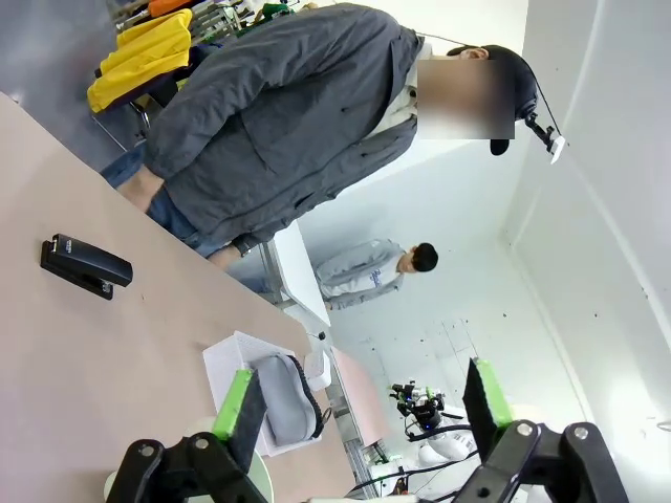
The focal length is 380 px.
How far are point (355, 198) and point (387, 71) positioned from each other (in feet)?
6.767

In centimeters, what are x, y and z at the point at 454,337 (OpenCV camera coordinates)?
(109.3, 74.2, 333.9)

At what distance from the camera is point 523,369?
9.948 feet

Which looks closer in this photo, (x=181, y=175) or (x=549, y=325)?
(x=181, y=175)

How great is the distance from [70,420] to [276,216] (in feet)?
2.140

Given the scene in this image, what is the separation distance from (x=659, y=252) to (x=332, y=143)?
1.843m

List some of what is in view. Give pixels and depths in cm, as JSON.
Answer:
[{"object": "basket", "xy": [225, 362], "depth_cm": 58.6}, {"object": "stapler", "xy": [87, 267], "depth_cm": 35.9}]

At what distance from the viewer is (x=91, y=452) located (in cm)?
29.1

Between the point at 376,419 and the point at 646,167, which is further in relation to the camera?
the point at 376,419

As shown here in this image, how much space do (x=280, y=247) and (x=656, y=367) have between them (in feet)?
7.586

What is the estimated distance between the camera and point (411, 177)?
2709 millimetres

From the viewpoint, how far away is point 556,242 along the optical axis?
2.606 m

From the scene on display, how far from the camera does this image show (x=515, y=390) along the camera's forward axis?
2.975 metres

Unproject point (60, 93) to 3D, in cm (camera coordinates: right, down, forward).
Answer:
(-142.3, -84.5, 146.0)

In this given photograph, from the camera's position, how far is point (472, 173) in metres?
2.772

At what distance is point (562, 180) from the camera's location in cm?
223.2

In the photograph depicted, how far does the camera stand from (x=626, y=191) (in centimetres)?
160.7

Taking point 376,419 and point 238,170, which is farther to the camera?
point 376,419
